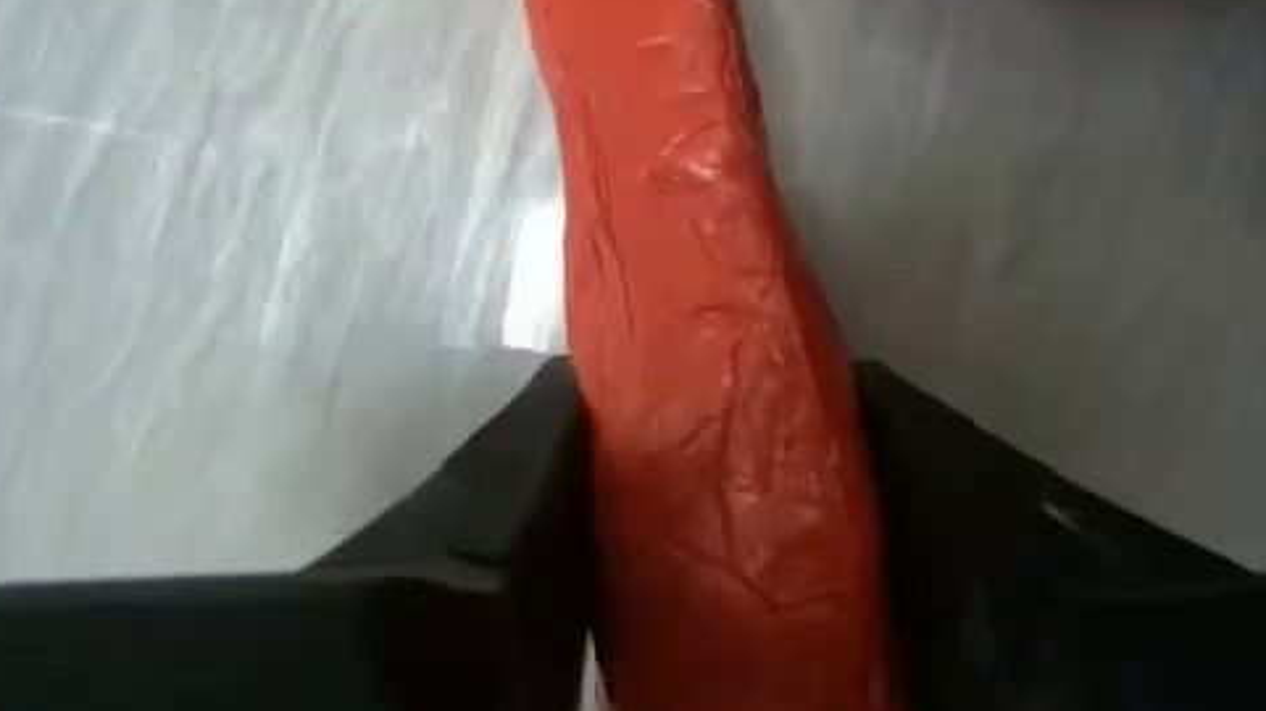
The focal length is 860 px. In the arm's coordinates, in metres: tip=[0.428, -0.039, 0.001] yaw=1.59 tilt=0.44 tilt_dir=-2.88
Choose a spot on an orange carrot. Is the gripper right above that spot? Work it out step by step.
Orange carrot: at (677, 227)
Spot straight below the gripper: (724, 406)
Offset right in the image ≈ -0.004 m
Offset up in the image ≈ 0.020 m
Image right, in the arm's axes = (cos(yaw), sin(yaw)) = (cos(1.59), sin(1.59)) = (-0.019, 1.000)
Image up, in the arm's axes = (-sin(yaw), cos(yaw)) = (-1.000, -0.019)
Move = offset right * image right + offset up * image up = -0.004 * (-0.019, 1.000) + 0.020 * (-1.000, -0.019) = (-0.020, -0.004) m
Goal = tip + move = (0.428, -0.039) + (-0.020, -0.004) = (0.408, -0.043) m
Length of the move = sqrt((-0.020)^2 + (-0.004)^2) = 0.02040 m
Lined up (within 0.02 m)? 0.02040 >= 0.02, so no
